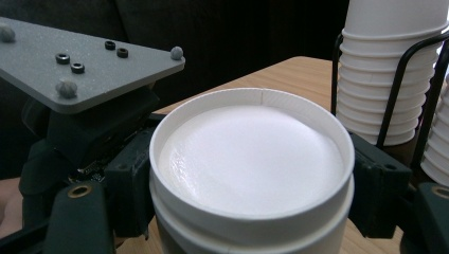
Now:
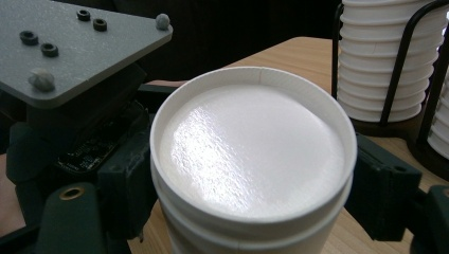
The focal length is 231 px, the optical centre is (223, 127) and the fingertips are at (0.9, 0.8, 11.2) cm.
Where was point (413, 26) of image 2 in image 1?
[407, 60]
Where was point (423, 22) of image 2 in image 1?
[415, 57]
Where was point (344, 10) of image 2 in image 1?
[343, 40]
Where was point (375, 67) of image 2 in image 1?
[372, 94]
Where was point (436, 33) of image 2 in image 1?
[427, 67]
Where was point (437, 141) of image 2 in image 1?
[429, 166]
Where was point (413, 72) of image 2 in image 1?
[407, 101]
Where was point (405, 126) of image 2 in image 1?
[399, 150]
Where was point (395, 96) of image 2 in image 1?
[391, 122]
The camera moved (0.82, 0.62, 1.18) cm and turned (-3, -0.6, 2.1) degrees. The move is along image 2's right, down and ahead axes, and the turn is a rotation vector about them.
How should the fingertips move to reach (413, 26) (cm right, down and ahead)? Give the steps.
Match in image 1: (407, 60)
Lens distortion: small
Corrected for the turn = (407, 60) rotated by (3, 0.6, -2.1) degrees = (411, 39)
Shift in y = 39 - 26 = 13 px
Pixels from centre = 39 - 127 = -88 px
Depth = (focal length · move down - pixels from centre · move ahead) / shift = (231 · 0.62 - (-88) · 1.18) / 13 = (143.22 - (-103.84)) / 13 = 247.06 / 13 = 19.0 cm
Right of the camera ≈ 15.8 cm
Down from the camera ≈ -8.4 cm
Offset = (right, down, depth) - fingertips = (15.8, -8.4, 19.0) - (0.9, 0.8, 11.2) = (14.9, -9.2, 7.8) cm
Would the fingertips close on that exact spot? no
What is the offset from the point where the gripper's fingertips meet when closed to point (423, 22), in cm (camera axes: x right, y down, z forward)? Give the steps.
Match in image 1: (415, 57)
Lens distortion: small
Corrected for the turn = (415, 57) rotated by (3, 0.6, -2.1) degrees = (420, 36)
Shift in y = 36 - 22 = 14 px
Pixels from centre = 36 - 127 = -91 px
Depth = (focal length · move down - pixels from centre · move ahead) / shift = (231 · 0.62 - (-91) · 1.18) / 14 = (143.22 - (-107.38)) / 14 = 250.6 / 14 = 17.9 cm
Right of the camera = (x - centre x) · depth / focal length = (423 - 223) · 17.9 / 231 = 15.5 cm
Down from the camera = (y - centre y) · depth / focal length = (22 - 127) · 17.9 / 231 = -8.1 cm
Offset = (right, down, depth) - fingertips = (15.5, -8.1, 17.9) - (0.9, 0.8, 11.2) = (14.6, -8.9, 6.7) cm
Would the fingertips close on that exact spot? no
